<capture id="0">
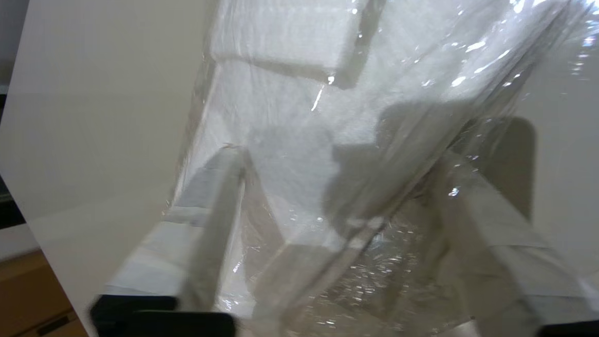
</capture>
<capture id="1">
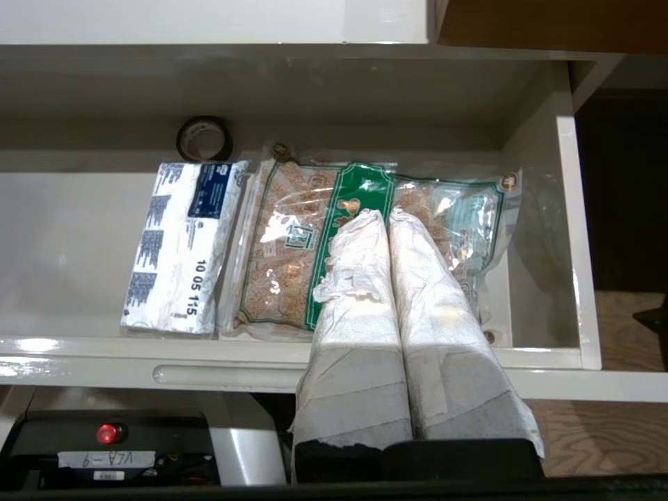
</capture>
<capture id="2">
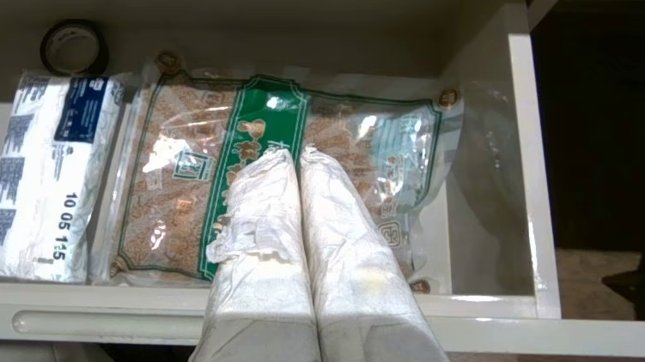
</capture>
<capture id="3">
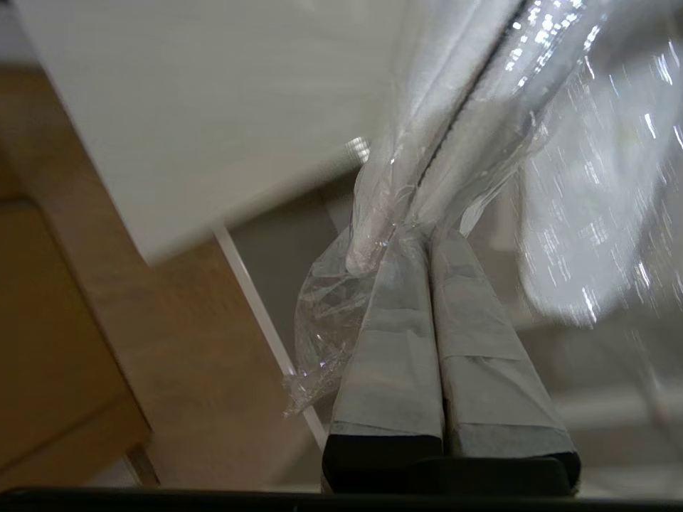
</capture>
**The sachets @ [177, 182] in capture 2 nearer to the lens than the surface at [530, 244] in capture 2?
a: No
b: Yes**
a: No

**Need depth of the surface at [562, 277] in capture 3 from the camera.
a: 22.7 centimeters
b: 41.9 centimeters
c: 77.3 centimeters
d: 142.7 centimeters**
b: 41.9 centimeters

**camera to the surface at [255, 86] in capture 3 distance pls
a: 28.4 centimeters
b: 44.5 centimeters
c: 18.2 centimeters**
a: 28.4 centimeters

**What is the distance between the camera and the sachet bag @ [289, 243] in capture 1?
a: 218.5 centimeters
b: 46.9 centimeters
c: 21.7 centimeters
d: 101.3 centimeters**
b: 46.9 centimeters

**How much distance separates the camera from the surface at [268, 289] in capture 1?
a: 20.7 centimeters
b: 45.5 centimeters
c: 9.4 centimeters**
b: 45.5 centimeters

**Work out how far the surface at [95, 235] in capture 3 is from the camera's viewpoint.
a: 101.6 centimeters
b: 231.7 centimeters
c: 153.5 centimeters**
c: 153.5 centimeters

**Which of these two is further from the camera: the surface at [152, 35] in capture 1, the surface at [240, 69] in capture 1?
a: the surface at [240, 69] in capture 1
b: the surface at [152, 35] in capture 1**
a: the surface at [240, 69] in capture 1

